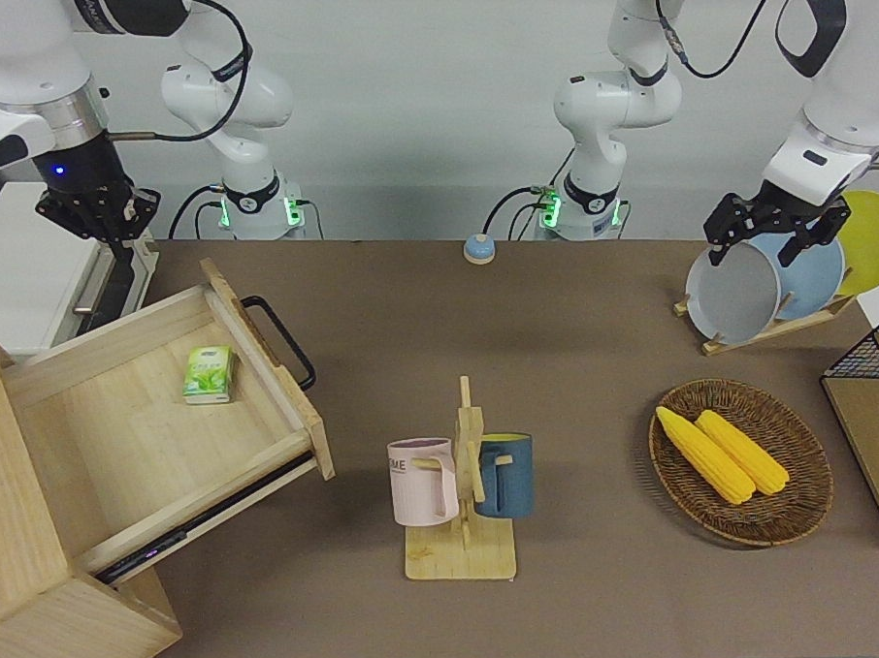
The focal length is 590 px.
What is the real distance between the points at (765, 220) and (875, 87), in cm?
18.8
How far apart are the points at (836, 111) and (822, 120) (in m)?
0.014
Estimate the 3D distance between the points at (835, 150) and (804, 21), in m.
0.128
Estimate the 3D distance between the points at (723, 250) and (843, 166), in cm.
17.8
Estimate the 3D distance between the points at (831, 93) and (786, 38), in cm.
8.6
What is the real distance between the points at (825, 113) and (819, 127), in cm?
1.3
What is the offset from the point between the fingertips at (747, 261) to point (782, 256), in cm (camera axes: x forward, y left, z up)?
-0.4, -4.3, 0.6
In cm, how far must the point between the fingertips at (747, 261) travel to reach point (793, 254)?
5.1
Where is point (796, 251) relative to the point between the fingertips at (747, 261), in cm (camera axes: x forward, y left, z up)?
-2.9, -4.6, 0.8
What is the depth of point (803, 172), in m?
0.579
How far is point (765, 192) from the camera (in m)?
0.673
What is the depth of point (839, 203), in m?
0.690
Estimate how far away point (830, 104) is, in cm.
56.7
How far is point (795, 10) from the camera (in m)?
0.591
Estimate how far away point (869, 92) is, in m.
0.532
